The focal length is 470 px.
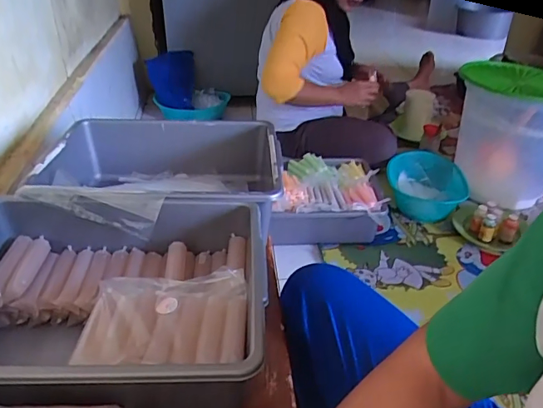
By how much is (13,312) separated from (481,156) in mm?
1267

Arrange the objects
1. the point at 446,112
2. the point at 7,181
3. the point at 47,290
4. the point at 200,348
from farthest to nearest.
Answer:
the point at 446,112, the point at 7,181, the point at 47,290, the point at 200,348

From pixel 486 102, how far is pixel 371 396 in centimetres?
120.8

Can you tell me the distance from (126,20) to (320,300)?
5.795 feet

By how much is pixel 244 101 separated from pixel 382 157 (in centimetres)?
69.9

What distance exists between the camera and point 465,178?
1.42 meters

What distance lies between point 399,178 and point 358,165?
194 mm

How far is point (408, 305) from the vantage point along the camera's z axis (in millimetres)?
1104

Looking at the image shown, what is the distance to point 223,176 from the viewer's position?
953 mm

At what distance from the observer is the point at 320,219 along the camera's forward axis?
1.21 metres

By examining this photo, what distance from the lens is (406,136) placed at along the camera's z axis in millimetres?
1788

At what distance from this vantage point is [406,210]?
140.5 cm

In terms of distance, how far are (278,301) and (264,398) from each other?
16.3 centimetres

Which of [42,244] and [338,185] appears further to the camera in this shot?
[338,185]

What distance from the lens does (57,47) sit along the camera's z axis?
4.258 ft

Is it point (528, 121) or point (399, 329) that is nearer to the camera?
point (399, 329)

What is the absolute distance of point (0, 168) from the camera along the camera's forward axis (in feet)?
2.89

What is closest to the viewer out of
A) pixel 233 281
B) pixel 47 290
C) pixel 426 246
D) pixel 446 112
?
pixel 233 281

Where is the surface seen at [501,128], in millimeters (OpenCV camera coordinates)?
(656, -215, 1348)

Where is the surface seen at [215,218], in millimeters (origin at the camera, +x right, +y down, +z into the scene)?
(-82, 21, 695)

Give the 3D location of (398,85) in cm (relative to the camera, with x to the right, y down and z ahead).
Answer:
(61.6, -57.4, 228.8)

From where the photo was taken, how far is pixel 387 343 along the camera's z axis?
660 millimetres

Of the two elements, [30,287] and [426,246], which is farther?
[426,246]
